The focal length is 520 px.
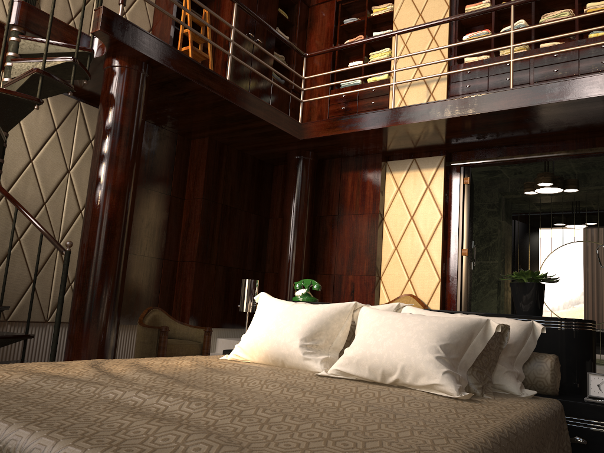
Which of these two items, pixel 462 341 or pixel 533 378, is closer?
pixel 462 341

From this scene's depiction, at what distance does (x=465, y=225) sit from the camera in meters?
4.87

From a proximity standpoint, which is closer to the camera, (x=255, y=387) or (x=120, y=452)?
(x=120, y=452)

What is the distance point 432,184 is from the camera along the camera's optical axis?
4.94 meters

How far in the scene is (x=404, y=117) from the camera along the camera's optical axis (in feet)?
14.4

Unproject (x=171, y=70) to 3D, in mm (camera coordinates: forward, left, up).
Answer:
(3676, 914, 1096)

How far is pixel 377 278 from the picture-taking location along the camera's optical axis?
5.03m

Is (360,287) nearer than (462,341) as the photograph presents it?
No

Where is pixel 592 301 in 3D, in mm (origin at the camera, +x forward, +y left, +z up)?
(5717, -3175, -815)

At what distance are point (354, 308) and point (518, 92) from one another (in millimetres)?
2649

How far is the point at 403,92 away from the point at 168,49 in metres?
2.55

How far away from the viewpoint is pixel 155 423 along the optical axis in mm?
962

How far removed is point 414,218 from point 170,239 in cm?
232

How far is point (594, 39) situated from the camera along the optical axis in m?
4.43

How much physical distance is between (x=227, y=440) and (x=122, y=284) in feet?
9.00

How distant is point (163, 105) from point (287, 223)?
1.65 m

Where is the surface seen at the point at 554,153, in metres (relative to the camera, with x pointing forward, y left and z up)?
(4.48, -2.16, 0.62)

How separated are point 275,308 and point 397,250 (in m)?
3.08

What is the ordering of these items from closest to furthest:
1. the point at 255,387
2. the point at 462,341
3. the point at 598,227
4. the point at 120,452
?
the point at 120,452 → the point at 255,387 → the point at 462,341 → the point at 598,227

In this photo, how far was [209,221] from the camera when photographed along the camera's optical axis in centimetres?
506

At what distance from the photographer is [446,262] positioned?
4.87 meters

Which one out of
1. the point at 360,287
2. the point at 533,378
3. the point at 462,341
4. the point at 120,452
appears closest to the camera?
the point at 120,452

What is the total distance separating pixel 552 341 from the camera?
2.15 m
